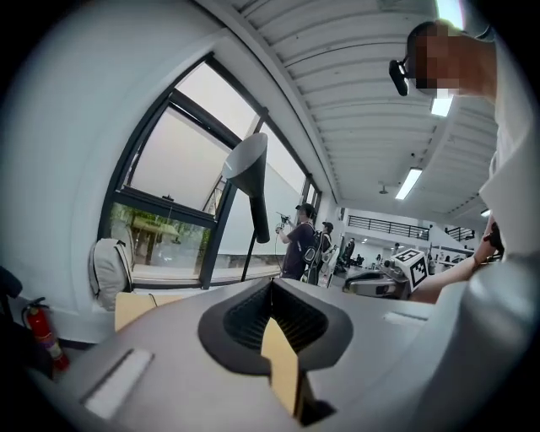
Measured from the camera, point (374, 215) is 4.2 m away.
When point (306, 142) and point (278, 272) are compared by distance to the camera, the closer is point (306, 142).
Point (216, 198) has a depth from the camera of 1.2 m.
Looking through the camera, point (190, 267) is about 1.1 m away.
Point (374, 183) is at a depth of 2.6 m.
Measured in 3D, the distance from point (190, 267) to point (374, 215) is 5.9 m.
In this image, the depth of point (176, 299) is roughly 0.4 m.
